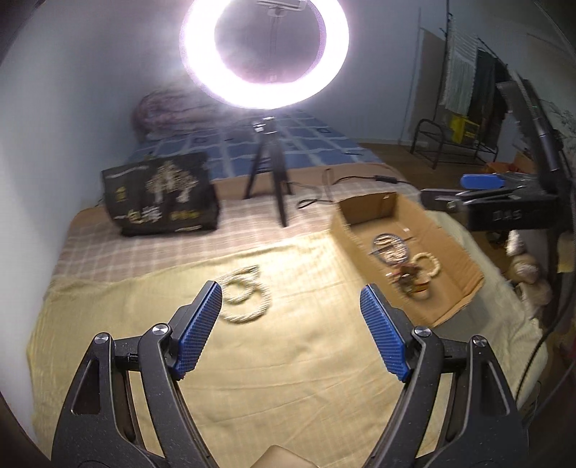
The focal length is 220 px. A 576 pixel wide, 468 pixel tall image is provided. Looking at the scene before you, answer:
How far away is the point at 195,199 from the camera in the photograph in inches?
14.39

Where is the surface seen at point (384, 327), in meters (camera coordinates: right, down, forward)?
(0.042, 0.044, 0.083)

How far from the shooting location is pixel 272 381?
21.2 centimetres

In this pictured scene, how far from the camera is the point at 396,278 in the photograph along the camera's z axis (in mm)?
304

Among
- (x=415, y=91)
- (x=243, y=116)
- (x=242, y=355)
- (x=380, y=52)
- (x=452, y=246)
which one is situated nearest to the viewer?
(x=242, y=355)

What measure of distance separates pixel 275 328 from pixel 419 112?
96.61 inches

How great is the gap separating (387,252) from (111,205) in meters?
0.534

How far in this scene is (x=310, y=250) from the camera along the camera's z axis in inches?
14.63

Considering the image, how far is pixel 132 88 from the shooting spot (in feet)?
2.433

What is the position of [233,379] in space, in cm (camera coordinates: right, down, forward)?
(-6.5, 17.8, 21.0)

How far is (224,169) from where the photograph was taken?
637 millimetres

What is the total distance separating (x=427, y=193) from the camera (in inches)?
6.31

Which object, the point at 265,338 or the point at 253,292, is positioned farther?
the point at 253,292

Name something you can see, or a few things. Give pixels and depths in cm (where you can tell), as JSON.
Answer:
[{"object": "white bead necklace", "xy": [244, 297]}, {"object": "black printed bag", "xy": [160, 194], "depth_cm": 35.0}]

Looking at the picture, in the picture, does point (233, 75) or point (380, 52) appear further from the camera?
point (380, 52)

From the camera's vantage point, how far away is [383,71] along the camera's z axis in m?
1.459

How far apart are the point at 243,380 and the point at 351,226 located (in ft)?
1.063

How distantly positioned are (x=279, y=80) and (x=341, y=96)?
5.179ft
